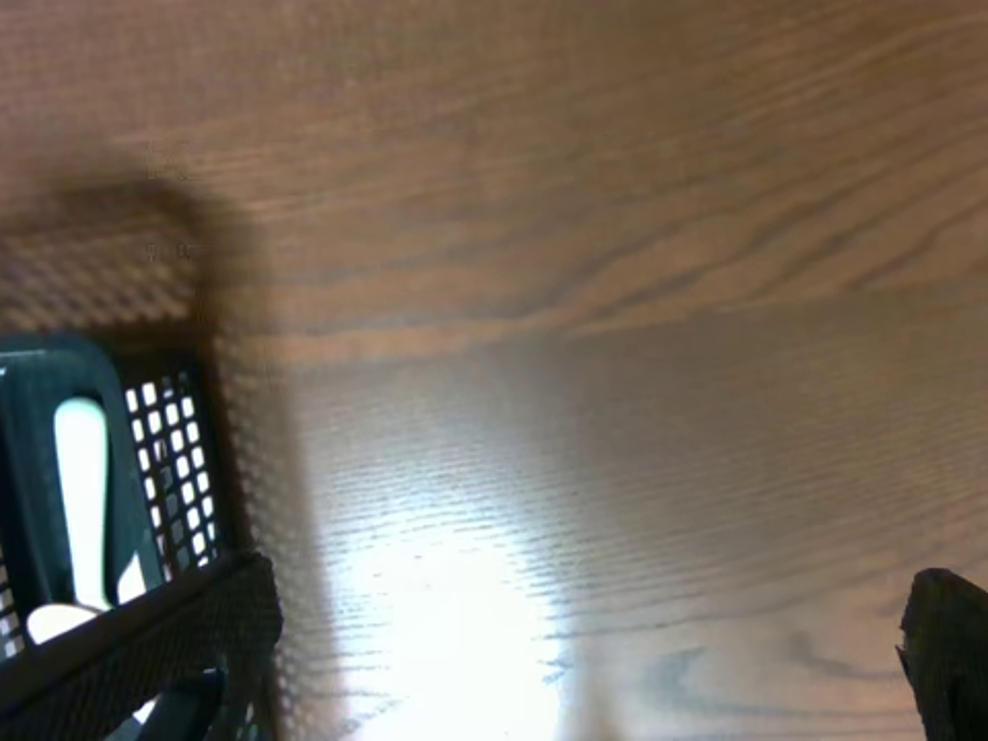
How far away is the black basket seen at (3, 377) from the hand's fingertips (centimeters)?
36.2
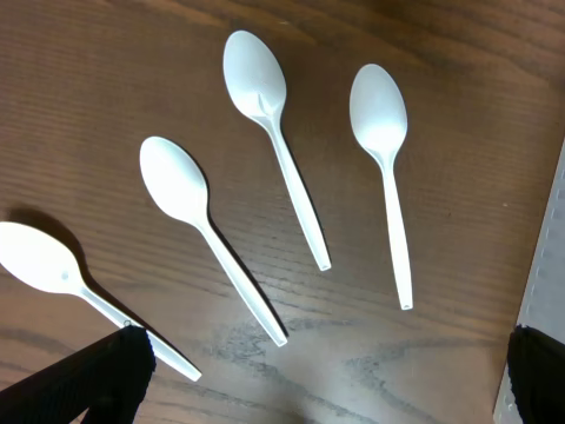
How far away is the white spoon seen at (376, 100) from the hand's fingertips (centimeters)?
19.3
